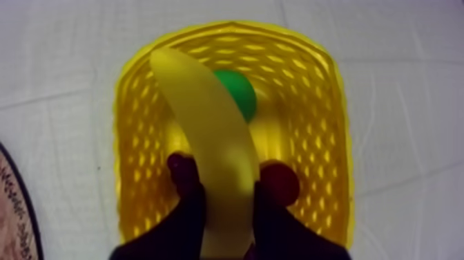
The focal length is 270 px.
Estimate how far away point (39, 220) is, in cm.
24.4
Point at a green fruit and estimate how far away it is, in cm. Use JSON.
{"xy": [240, 92], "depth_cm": 23.4}
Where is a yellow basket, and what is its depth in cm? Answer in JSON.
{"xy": [332, 97], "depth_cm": 20.7}
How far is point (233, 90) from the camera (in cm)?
23.2
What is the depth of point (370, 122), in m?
0.312
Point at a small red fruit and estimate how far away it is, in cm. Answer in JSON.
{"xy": [281, 181], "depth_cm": 24.7}
